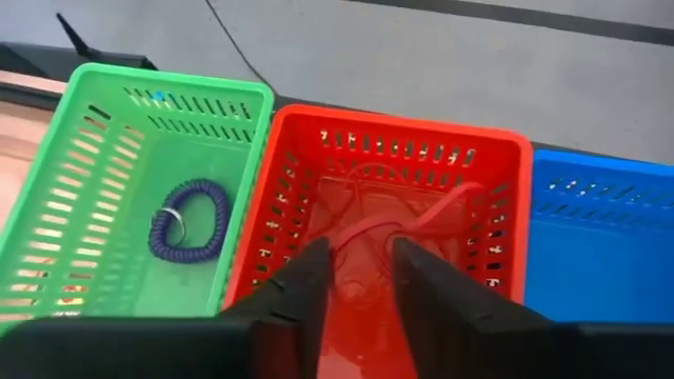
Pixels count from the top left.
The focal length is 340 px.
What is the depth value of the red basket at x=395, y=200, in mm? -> about 201 mm
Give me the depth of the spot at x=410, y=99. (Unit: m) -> about 1.244 m
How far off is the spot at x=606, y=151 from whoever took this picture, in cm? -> about 110.0 cm
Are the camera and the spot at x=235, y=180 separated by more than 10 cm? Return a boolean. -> true
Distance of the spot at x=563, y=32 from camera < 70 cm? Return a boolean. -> false
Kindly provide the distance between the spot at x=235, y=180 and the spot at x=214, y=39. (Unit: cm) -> about 145.2 cm
